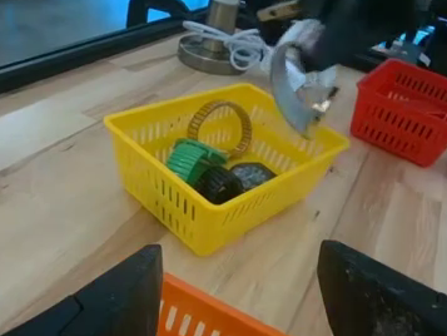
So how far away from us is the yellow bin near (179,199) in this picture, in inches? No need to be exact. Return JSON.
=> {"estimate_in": 10}
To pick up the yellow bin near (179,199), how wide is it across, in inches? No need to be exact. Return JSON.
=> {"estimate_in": 6}
